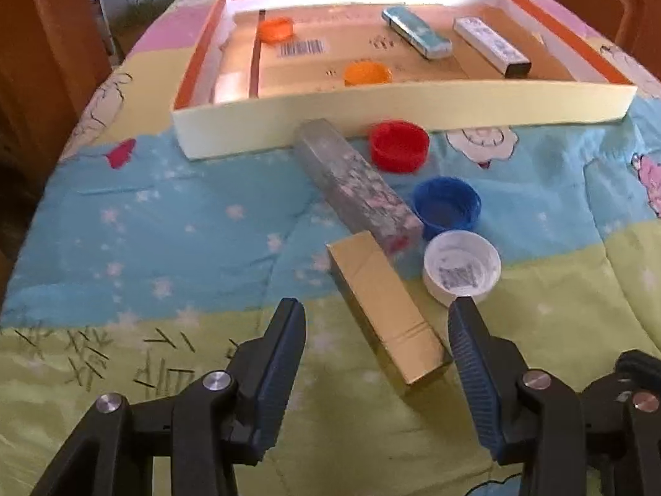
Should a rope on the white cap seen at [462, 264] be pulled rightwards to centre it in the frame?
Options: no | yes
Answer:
no
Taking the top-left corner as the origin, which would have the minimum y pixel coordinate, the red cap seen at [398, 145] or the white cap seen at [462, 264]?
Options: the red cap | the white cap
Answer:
the red cap
